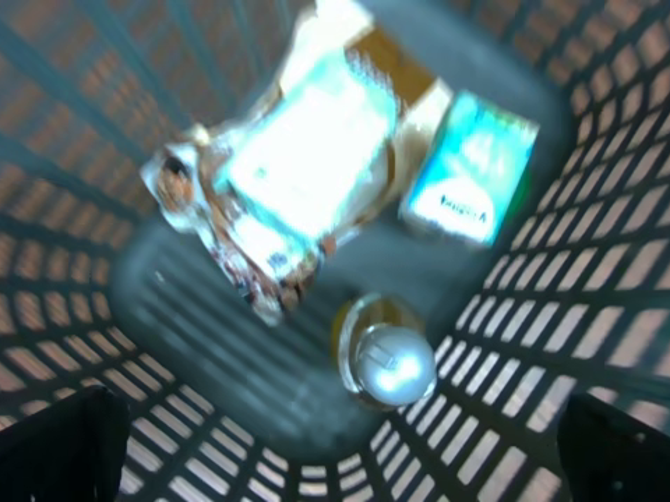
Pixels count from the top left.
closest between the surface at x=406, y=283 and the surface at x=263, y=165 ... surface at x=263, y=165
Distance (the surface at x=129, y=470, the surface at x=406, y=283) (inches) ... 8.7
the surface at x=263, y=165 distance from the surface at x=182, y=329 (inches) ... 5.5
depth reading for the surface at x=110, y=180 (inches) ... 11.0
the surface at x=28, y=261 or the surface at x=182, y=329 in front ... surface at x=28, y=261
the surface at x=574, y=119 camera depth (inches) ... 14.1
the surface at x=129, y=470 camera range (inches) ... 8.1
